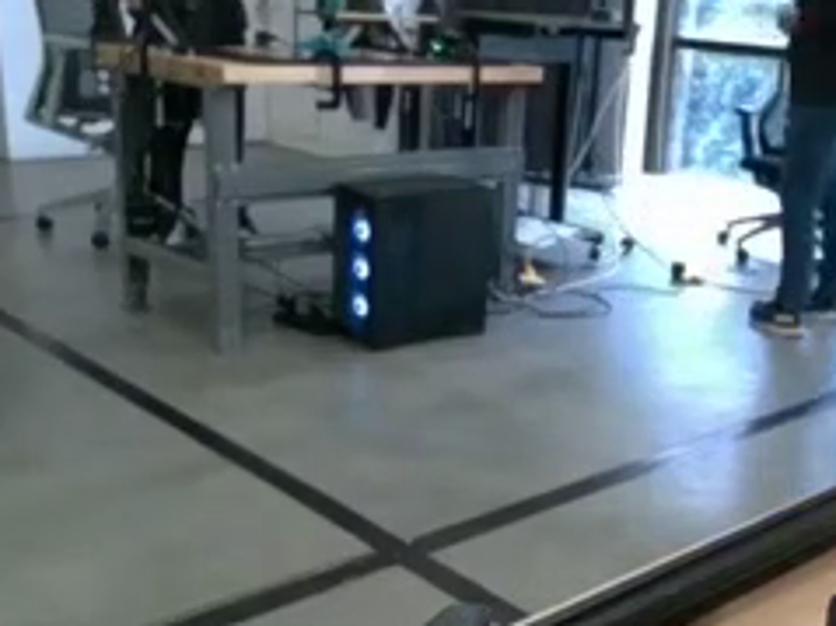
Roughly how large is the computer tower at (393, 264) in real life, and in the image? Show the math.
Physical span ≈ 50.2 cm
Edge pixels: (337, 264), (498, 264)
Span in the image = 498 - 337 = 161 px
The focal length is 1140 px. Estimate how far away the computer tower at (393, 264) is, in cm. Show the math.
Depth = focal length · physical span / span in the image = 1140 · 50.2 / 161 = 355.5 cm
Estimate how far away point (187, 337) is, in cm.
351.9
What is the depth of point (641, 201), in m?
5.20
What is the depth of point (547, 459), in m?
2.82
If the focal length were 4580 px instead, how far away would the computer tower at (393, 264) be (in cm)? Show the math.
Depth = focal length · physical span / span in the image = 4580 · 50.2 / 161 = 1428.0 cm
